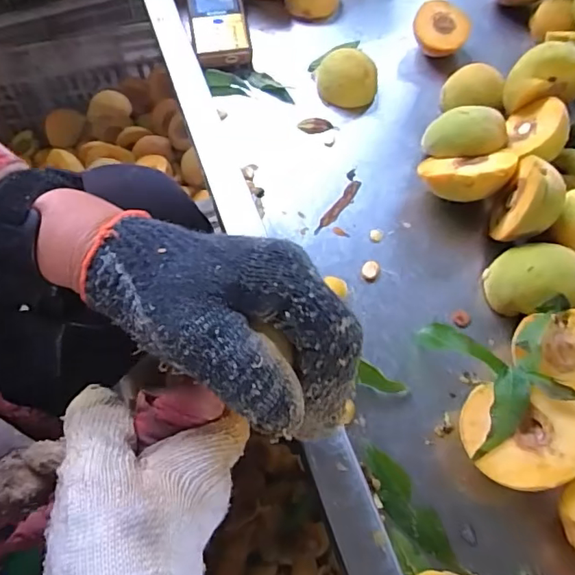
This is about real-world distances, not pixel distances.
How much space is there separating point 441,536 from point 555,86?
35.7 centimetres

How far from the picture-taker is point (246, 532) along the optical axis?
0.464 m

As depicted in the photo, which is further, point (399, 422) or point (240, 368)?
point (399, 422)

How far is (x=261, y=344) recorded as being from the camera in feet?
0.633

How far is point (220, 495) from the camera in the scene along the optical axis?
0.688 feet

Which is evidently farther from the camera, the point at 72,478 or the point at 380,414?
the point at 380,414

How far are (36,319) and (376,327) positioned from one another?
10.03 inches

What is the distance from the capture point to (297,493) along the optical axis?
51.7 centimetres

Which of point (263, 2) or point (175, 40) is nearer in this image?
point (175, 40)

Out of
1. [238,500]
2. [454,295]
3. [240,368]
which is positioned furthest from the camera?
[238,500]

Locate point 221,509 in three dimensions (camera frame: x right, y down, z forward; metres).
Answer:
(-0.029, 0.097, 0.219)

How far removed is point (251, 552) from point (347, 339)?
1.192 ft

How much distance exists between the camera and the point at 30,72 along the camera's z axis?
0.750 metres

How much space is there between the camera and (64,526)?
6.96 inches

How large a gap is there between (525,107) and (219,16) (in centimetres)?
30.2

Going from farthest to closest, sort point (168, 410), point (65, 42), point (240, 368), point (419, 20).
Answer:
point (65, 42) → point (419, 20) → point (168, 410) → point (240, 368)

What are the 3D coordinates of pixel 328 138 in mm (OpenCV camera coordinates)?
(36, -133, 473)

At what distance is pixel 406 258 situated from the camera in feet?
1.354

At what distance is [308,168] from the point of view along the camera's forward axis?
1.508ft

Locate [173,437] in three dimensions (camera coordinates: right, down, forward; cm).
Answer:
(-4.8, 6.4, 21.2)

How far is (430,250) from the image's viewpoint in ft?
1.364

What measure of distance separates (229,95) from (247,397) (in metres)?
0.390

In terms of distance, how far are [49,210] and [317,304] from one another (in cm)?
12.8
